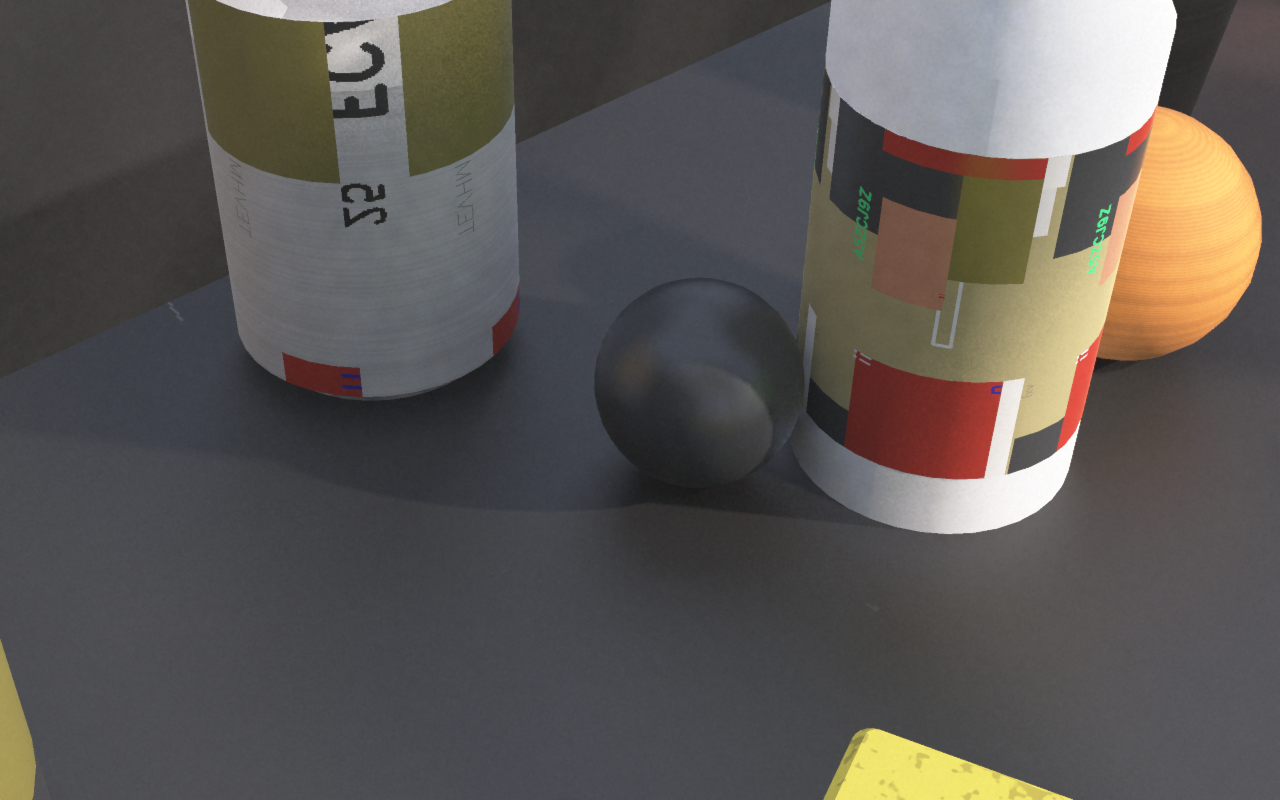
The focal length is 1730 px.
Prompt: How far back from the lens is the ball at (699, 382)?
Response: 0.331 metres

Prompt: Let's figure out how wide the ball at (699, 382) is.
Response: 0.041 metres

